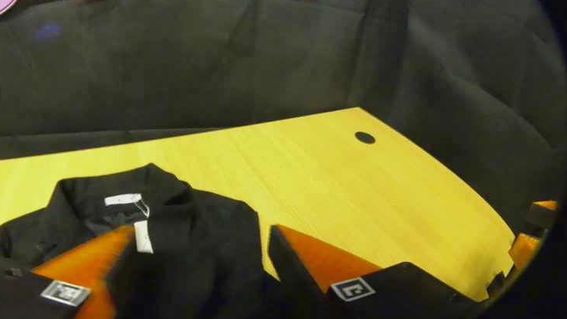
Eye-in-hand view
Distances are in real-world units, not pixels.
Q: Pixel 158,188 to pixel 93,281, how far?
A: 22.5cm.
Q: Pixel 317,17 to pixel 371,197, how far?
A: 45.9cm.
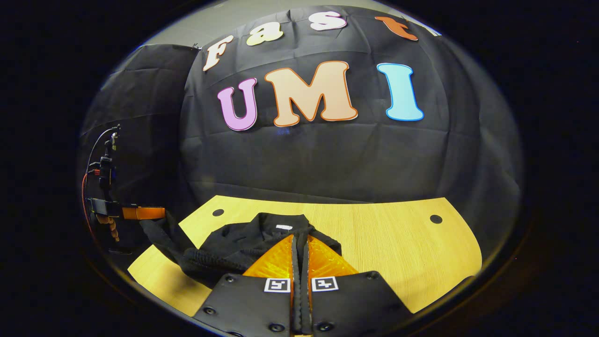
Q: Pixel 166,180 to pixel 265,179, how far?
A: 74.3cm.
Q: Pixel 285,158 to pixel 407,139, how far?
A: 53.4cm.
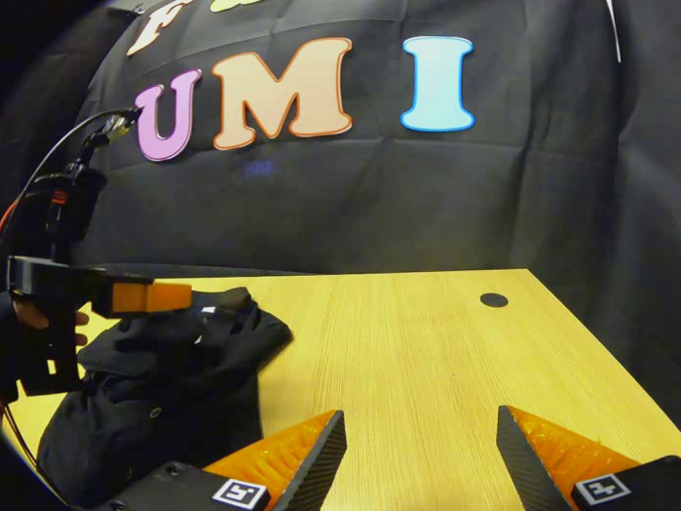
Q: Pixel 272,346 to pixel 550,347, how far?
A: 38.7cm.
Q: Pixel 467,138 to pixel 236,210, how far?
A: 58.7cm.
